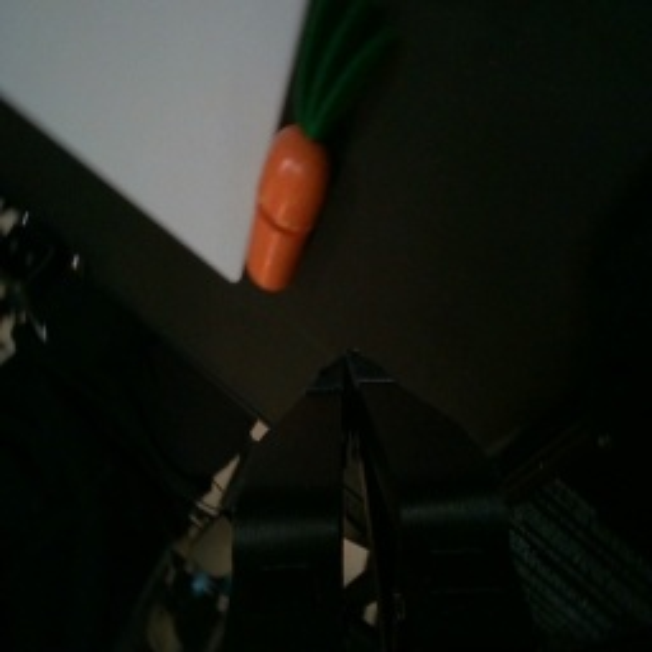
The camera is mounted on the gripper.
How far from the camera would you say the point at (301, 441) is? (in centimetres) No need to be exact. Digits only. 9
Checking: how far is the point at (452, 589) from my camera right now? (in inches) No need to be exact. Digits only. 3
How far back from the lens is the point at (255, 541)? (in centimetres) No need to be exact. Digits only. 7
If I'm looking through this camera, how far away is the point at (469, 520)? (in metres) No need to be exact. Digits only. 0.07
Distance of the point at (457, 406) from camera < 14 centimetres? Nope.
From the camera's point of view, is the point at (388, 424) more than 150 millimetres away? Nope.
